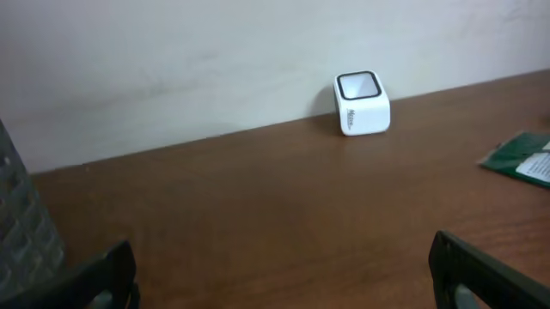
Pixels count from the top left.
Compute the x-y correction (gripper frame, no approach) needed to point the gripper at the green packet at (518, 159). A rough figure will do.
Right: 13in, down: 4in

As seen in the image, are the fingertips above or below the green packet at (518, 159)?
Below

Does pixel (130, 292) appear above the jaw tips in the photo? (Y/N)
N

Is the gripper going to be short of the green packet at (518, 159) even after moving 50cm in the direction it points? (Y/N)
N

